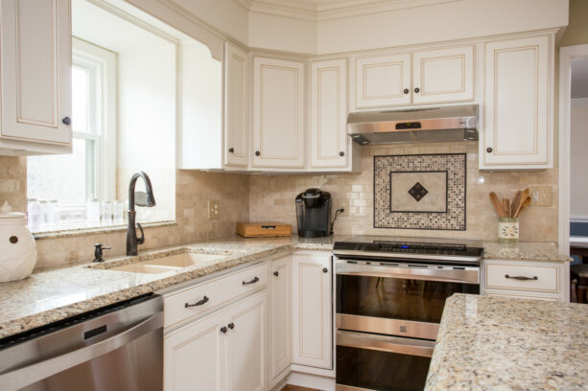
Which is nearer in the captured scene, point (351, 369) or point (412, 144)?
point (351, 369)

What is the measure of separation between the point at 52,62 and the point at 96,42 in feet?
3.50

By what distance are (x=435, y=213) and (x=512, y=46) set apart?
117 cm

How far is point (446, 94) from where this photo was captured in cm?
262

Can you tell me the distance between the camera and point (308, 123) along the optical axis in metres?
2.93

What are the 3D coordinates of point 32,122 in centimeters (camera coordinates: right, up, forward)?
(-87, 25, 137)

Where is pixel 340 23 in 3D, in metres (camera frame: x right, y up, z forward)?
(0.32, 1.19, 2.83)

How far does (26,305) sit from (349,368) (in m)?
1.92

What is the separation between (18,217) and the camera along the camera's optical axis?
1.45 meters

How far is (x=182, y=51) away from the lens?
8.46 feet

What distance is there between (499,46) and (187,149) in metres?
2.04

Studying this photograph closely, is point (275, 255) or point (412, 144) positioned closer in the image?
point (275, 255)

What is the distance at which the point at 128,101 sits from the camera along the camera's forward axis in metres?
2.56

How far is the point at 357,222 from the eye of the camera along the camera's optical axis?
10.2ft

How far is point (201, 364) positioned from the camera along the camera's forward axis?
1764mm

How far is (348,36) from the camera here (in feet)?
9.23

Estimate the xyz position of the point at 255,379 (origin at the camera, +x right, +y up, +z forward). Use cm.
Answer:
(-21, -101, 223)

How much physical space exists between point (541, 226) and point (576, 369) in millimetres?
2307

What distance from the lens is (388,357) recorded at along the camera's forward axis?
2418 millimetres

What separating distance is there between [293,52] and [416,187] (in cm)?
130
